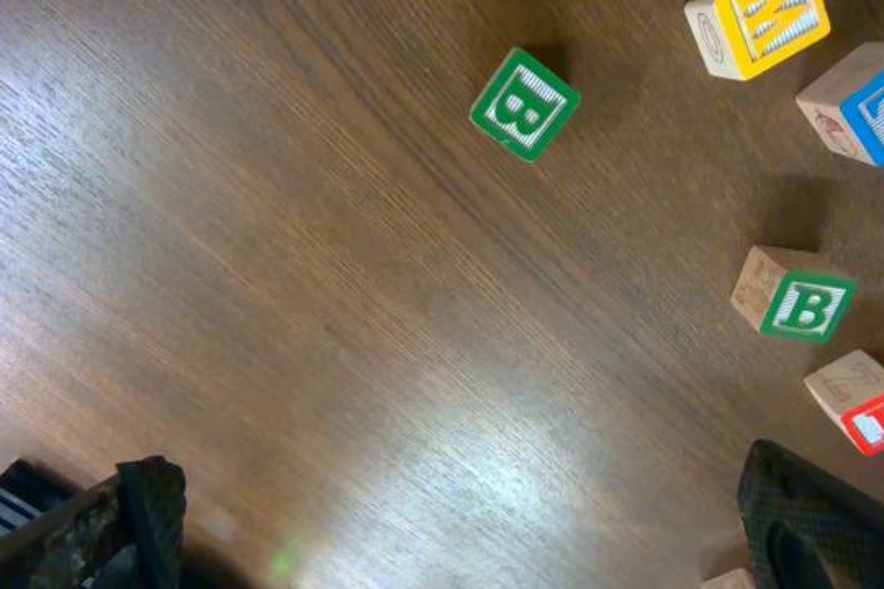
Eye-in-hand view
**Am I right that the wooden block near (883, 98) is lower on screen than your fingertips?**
No

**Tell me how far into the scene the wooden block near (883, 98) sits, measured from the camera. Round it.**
About 18 cm

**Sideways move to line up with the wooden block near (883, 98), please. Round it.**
Right: 15 cm

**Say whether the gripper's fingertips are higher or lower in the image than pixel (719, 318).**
Lower

